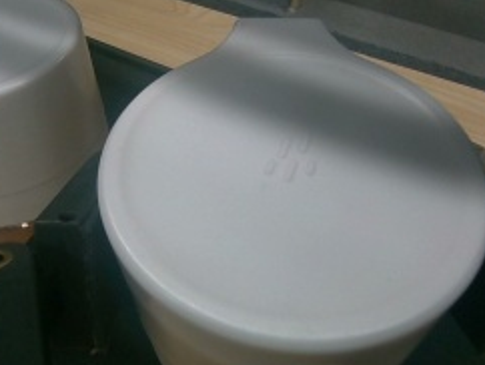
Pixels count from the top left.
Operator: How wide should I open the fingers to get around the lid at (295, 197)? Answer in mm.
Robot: 63
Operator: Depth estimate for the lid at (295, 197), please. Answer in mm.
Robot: 69
